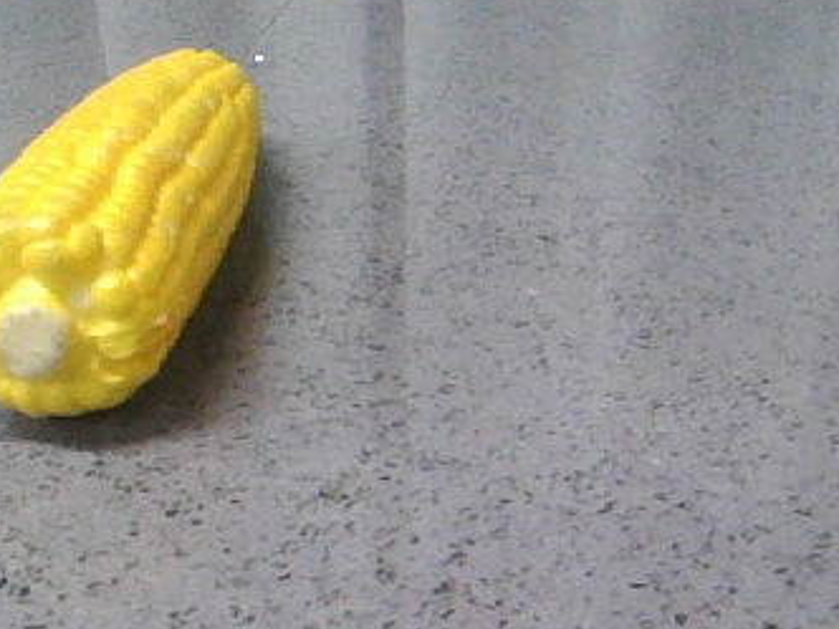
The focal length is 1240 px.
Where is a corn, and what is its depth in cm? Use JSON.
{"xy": [102, 231], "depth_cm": 24.2}
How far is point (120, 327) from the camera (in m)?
0.243
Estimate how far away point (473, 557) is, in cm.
22.8
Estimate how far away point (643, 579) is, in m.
0.222
